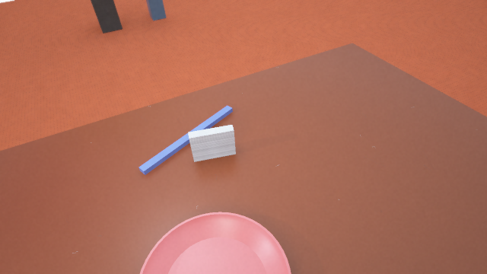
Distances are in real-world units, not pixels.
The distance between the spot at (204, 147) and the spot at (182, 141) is 6.3 cm.
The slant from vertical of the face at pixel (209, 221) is 48 degrees.
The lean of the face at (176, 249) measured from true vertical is 54 degrees.
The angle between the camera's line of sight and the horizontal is 43 degrees.
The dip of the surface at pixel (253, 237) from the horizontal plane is 37 degrees.
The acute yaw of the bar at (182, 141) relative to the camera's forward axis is 43 degrees.
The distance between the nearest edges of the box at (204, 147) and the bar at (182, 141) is 3.1 cm.
